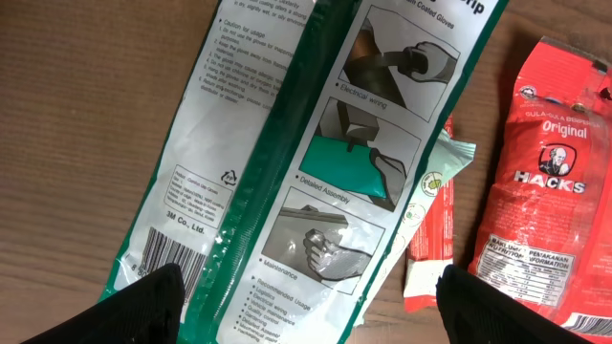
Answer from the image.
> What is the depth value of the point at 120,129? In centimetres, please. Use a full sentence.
The point at 120,129 appears at a camera distance of 17.4 cm.
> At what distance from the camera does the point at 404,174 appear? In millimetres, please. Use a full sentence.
Along the camera's viewing axis, the point at 404,174 is 147 mm out.
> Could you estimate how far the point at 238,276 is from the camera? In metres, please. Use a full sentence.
The distance between the lens and the point at 238,276 is 0.156 m.
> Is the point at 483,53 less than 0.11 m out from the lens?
no
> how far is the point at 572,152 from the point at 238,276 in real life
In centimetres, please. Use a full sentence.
The point at 238,276 and the point at 572,152 are 18.3 cm apart.
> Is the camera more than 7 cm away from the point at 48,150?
yes
